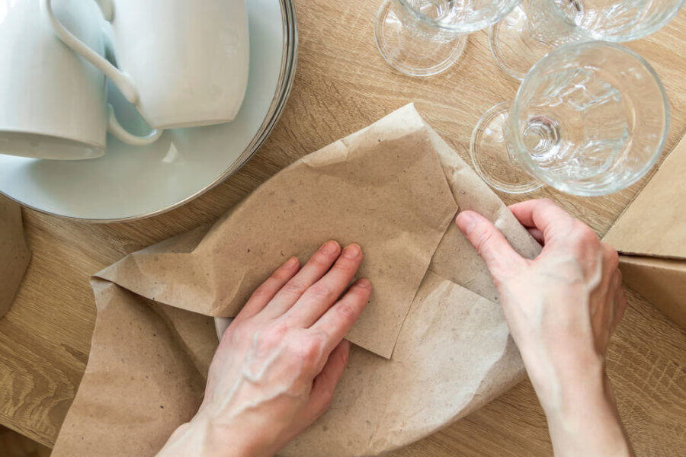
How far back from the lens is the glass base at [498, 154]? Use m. 0.460 metres
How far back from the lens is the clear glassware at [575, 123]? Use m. 0.438 metres
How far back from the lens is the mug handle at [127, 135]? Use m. 0.389 metres
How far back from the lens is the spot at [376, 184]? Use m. 0.434 metres
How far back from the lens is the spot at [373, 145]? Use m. 0.425 metres
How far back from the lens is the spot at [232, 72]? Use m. 0.358 metres
